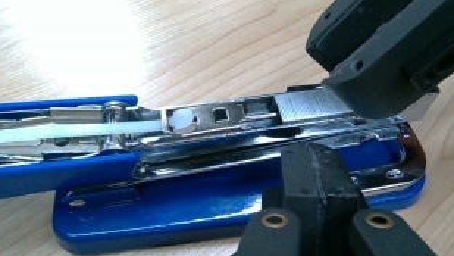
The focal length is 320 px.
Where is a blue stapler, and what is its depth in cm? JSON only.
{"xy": [159, 174], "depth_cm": 9.9}
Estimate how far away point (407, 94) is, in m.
0.086
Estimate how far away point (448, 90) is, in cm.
17.0
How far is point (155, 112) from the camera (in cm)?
9.9
